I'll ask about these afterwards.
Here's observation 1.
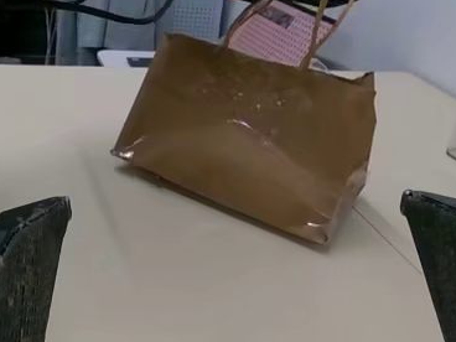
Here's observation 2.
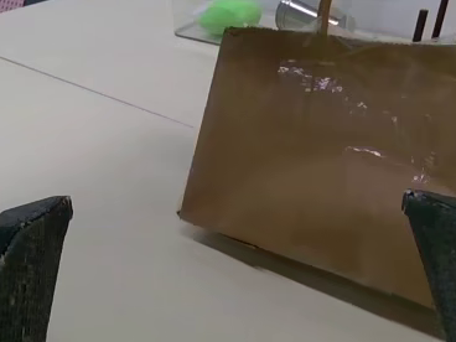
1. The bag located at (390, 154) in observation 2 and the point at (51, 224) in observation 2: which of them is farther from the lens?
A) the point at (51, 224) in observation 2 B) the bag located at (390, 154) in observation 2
B
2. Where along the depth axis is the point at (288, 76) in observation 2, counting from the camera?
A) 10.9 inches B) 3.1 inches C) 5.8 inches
A
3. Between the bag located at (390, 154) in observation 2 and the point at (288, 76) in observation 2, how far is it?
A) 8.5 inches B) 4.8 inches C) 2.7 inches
C
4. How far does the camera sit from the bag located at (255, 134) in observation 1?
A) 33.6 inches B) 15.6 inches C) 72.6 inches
B
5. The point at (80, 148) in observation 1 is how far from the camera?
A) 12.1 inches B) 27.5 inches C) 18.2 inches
C
